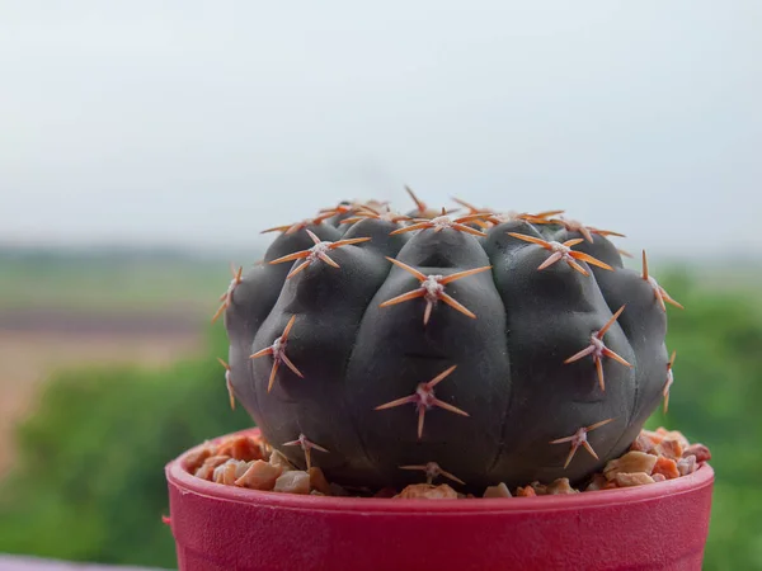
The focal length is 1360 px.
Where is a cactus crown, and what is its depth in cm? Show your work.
Pixel: (447, 347)
Edge pixels: (230, 335), (672, 358)
Size in the image = √((672 − 230)² + (358 − 335)²) = 443 px
Real size ≈ 5.7 cm
Distance = focal length × real size / size in the image = 1360 × 5.7 / 443 = 17.5 cm
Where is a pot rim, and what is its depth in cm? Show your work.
Pixel: (421, 505)
Edge pixels: (169, 479), (706, 486)
Size in the image = √((706 − 169)² + (486 − 479)²) = 537 px
Real size ≈ 6.8 cm
Distance = focal length × real size / size in the image = 1360 × 6.8 / 537 = 17.2 cm
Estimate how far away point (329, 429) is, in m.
0.18
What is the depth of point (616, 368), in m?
0.17
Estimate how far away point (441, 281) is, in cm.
16.9
